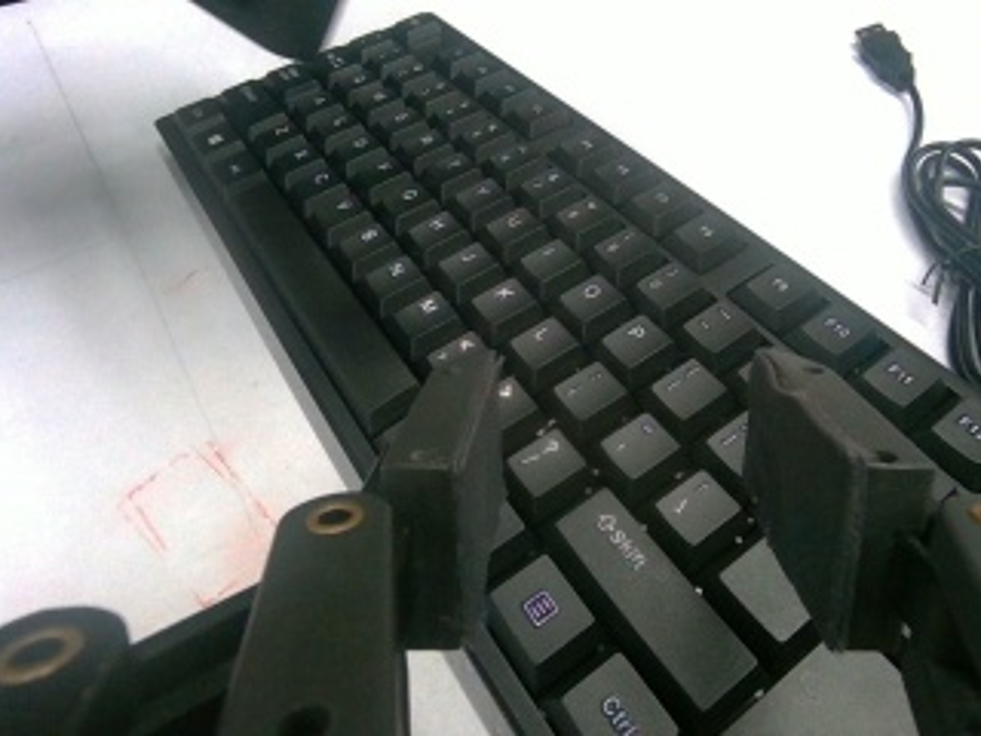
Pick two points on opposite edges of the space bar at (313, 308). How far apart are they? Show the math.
Actual size: about 1.7 cm
Edge pixels: (294, 321), (345, 287)
Size in pixels = sqrt((345 - 294)^2 + (321 - 287)^2) = 61 px
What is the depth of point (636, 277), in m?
0.185
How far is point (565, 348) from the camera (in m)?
0.166
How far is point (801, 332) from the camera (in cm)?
16.5
